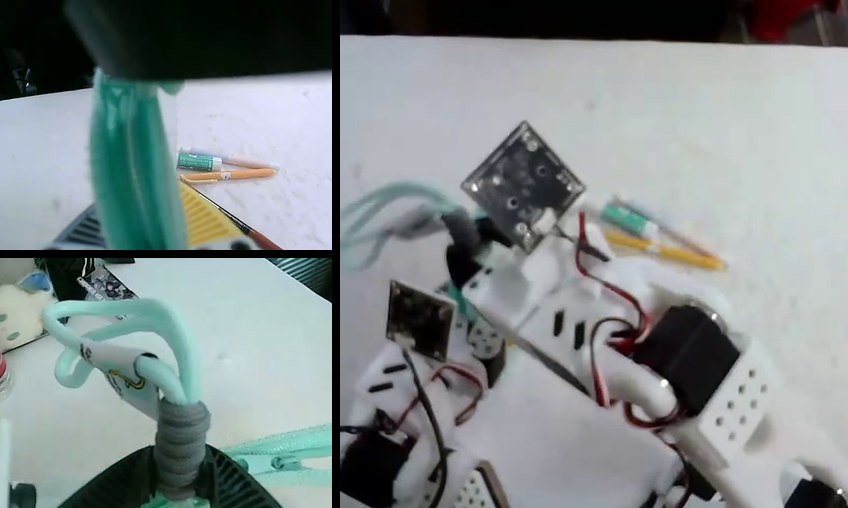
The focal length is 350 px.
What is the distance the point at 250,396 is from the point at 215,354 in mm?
77

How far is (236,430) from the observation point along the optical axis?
0.396 m

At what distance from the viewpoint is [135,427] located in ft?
1.307

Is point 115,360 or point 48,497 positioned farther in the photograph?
point 48,497

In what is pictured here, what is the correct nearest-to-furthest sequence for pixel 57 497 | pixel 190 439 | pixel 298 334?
pixel 190 439 → pixel 57 497 → pixel 298 334

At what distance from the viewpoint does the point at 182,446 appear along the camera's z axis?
0.381 ft

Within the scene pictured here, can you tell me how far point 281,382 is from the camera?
43.7 cm

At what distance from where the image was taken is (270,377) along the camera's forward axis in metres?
0.442

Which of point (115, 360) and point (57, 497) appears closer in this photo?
point (115, 360)

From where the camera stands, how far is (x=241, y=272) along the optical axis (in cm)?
56.0

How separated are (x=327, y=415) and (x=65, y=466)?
0.303 meters

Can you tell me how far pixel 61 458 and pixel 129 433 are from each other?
76 mm

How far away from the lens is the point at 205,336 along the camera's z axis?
48.2 cm

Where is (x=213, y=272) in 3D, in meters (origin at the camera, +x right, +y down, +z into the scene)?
(0.076, -0.174, 0.562)

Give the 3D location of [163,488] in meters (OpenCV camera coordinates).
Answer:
(-0.001, 0.038, 0.124)

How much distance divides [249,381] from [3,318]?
1.020 feet

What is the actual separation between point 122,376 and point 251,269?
0.495 meters

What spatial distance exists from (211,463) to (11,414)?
34.6 cm

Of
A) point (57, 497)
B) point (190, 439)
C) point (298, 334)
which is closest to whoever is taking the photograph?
point (190, 439)

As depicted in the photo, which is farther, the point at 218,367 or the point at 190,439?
the point at 218,367

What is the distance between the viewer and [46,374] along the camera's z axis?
442mm

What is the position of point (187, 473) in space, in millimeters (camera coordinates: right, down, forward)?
(7, 31, 121)

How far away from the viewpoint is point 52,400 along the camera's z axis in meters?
0.419
